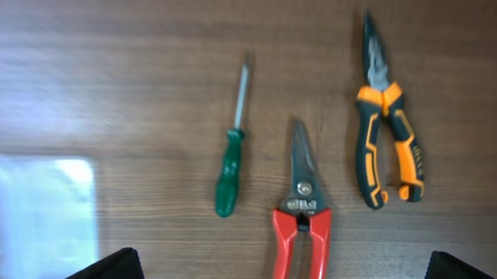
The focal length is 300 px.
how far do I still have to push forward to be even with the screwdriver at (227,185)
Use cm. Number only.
13.7
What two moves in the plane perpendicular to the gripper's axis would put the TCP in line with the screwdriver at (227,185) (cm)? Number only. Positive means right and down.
-4.7, 5.1
